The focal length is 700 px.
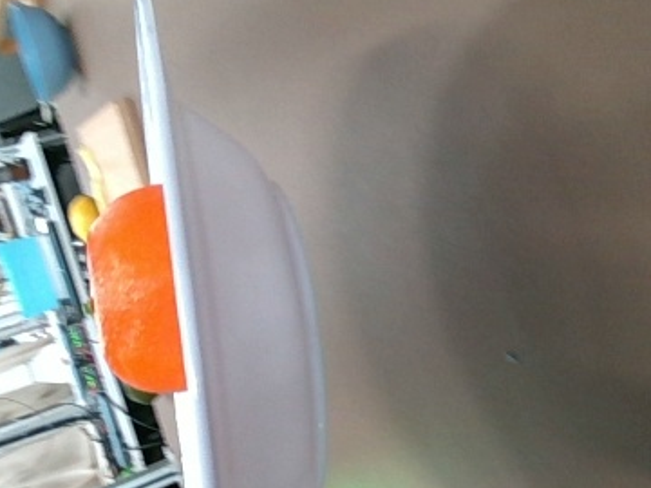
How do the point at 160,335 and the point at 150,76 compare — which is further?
the point at 160,335

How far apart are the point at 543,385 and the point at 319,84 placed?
0.637 feet

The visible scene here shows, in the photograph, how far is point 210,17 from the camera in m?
0.491

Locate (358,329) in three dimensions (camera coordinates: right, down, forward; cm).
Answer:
(2.0, 5.2, 42.2)

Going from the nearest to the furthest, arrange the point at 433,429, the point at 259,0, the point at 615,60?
the point at 615,60, the point at 433,429, the point at 259,0

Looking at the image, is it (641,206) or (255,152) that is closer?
(641,206)

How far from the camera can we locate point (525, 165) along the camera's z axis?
0.260 m

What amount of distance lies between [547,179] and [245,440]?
15.4 centimetres

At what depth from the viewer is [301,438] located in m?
0.165

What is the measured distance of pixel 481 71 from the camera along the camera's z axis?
0.878 ft

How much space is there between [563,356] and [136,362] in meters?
0.166

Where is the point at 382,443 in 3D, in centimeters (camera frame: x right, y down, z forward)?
(3.6, 12.7, 43.5)

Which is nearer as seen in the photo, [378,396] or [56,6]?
[378,396]

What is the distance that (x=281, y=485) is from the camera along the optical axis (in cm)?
16.0

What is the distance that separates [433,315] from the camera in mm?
340

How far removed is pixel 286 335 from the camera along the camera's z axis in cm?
16.1

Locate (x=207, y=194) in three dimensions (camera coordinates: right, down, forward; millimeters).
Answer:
(-27, -11, 158)

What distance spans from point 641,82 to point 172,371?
0.506 feet

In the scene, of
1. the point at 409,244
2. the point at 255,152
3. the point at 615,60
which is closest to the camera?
the point at 615,60

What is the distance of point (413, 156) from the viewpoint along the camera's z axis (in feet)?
1.055

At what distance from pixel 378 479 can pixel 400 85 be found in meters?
0.268

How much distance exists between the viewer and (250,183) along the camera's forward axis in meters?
0.169

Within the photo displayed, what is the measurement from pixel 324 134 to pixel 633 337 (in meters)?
0.208
